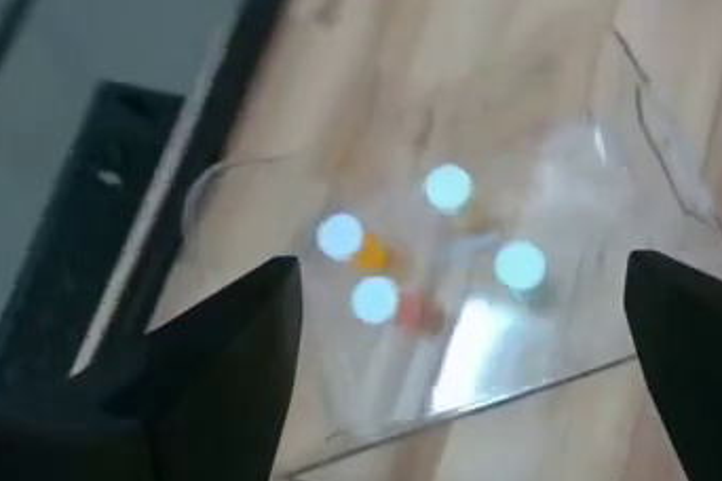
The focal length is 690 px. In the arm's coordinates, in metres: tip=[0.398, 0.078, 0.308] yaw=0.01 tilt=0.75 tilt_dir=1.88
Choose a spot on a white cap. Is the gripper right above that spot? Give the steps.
White cap: at (450, 190)
Going straight down, the gripper lands at: (562, 385)
Gap right in the picture ≈ -0.050 m
Gap up in the picture ≈ 0.103 m
Picture right, in the arm's axes = (cos(yaw), sin(yaw)) = (cos(0.01), sin(0.01)) = (1.000, 0.010)
Picture up, in the arm's axes = (-sin(yaw), cos(yaw)) = (-0.010, 1.000)
Move = gap right × picture right + gap up × picture up = -0.050 × (1.000, 0.010) + 0.103 × (-0.010, 1.000) = (-0.051, 0.102) m
Target = tip + move = (0.398, 0.078) + (-0.051, 0.102) = (0.347, 0.180) m
Distance to move = √((-0.051)² + 0.102²) = 0.114 m
Lined up (within 0.02 m)? 0.114 ≥ 0.02, so no
